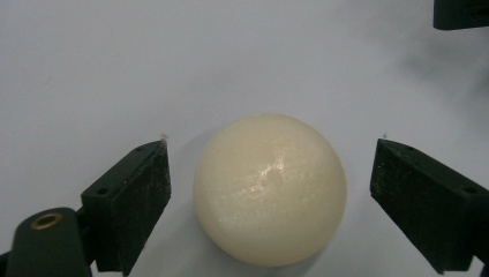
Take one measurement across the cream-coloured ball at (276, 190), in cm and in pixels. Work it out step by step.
Actual size ~ 6.4 cm
Edge pixels: (194, 190), (345, 190)
Apparent size = 345 - 194 = 151 px
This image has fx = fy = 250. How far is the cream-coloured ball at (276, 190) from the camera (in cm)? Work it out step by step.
Depth = focal length * actual size / apparent size = 250 * 6.4 / 151 = 10.6 cm
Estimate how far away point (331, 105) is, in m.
0.167
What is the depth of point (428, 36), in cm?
20.8
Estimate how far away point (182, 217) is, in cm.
12.7
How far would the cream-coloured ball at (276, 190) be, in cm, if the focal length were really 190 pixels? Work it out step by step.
Depth = focal length * actual size / apparent size = 190 * 6.4 / 151 = 8.1 cm
